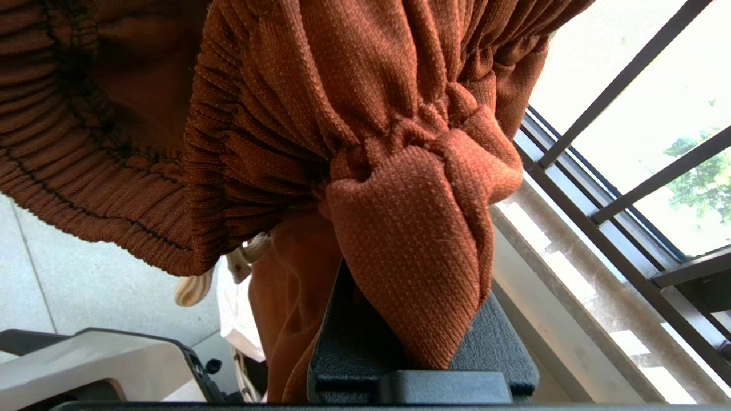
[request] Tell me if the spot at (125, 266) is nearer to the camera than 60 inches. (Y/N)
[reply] Y
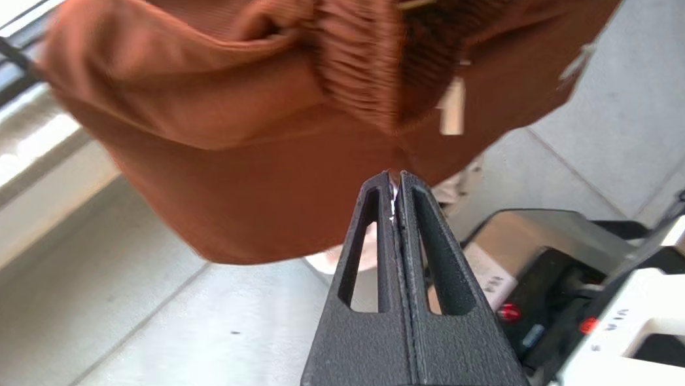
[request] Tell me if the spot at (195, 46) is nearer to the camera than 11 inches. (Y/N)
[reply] Y
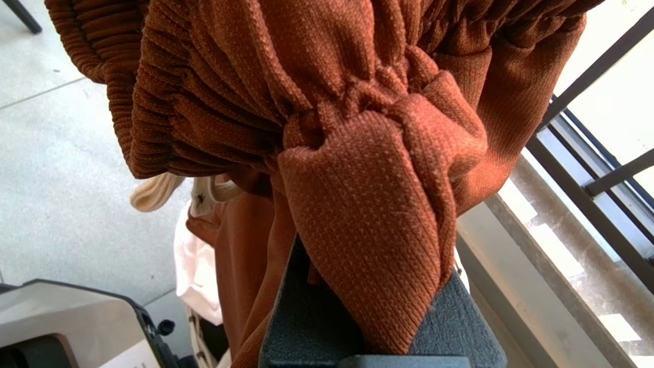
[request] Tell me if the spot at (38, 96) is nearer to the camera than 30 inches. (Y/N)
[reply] N
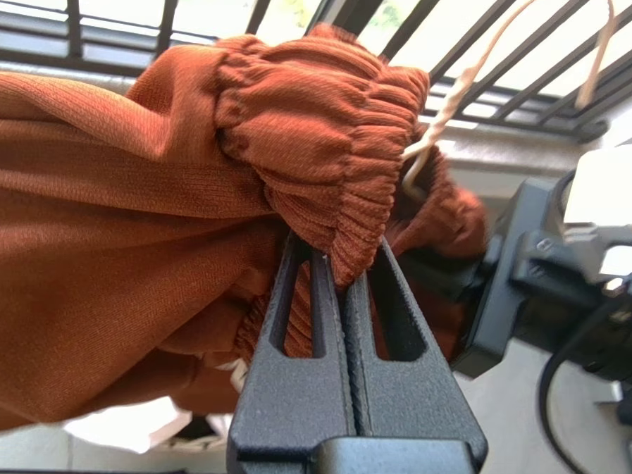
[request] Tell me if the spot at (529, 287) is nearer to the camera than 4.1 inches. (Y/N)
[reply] N
